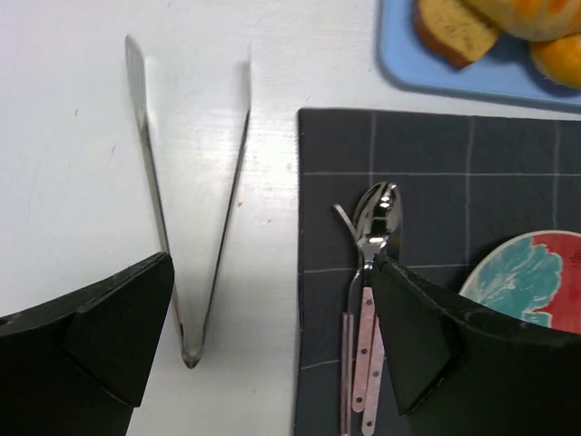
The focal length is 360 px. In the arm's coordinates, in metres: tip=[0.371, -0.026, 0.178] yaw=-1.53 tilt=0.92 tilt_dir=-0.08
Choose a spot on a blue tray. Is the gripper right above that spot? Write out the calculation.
Blue tray: at (505, 74)
Where the gripper would land: (249, 244)
Offset right in the picture ~ 0.247 m
Offset up in the picture ~ 0.165 m
Picture right, in the arm's axes = (cos(yaw), sin(yaw)) = (cos(-1.53), sin(-1.53)) = (0.041, -0.999)
Picture up, in the arm's axes = (-sin(yaw), cos(yaw)) = (0.999, 0.041)
Move = offset right * picture right + offset up * picture up = 0.247 * (0.041, -0.999) + 0.165 * (0.999, 0.041) = (0.175, -0.240) m
New position = tip + move = (0.371, -0.026) + (0.175, -0.240) = (0.546, -0.266) m
Length of the move = sqrt(0.175**2 + (-0.240)**2) = 0.297 m
Lined up (within 0.02 m)? 0.297 >= 0.02, so no
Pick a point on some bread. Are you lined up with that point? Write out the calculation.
Bread: at (450, 29)
Where the gripper would land: (249, 244)
Offset right in the picture ~ 0.175 m
Offset up in the picture ~ 0.192 m
Picture right, in the arm's axes = (cos(yaw), sin(yaw)) = (cos(-1.53), sin(-1.53)) = (0.041, -0.999)
Picture up, in the arm's axes = (-sin(yaw), cos(yaw)) = (0.999, 0.041)
Move = offset right * picture right + offset up * picture up = 0.175 * (0.041, -0.999) + 0.192 * (0.999, 0.041) = (0.199, -0.167) m
New position = tip + move = (0.371, -0.026) + (0.199, -0.167) = (0.570, -0.193) m
Length of the move = sqrt(0.199**2 + (-0.167)**2) = 0.260 m
Lined up (within 0.02 m)? 0.260 >= 0.02, so no
